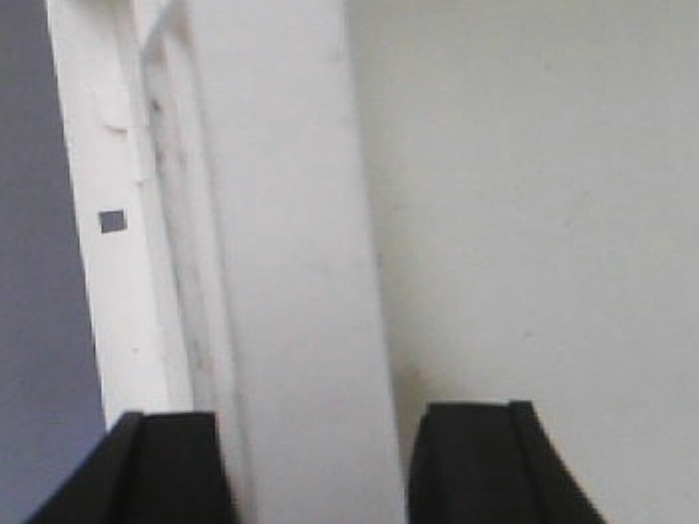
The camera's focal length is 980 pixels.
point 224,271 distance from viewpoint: 9 centimeters
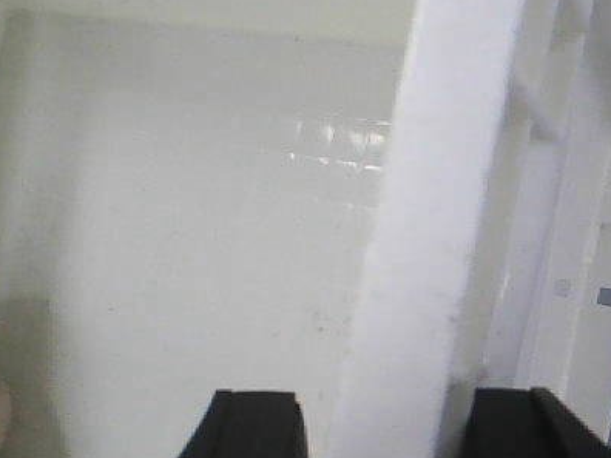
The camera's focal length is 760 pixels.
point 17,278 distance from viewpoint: 43 centimeters
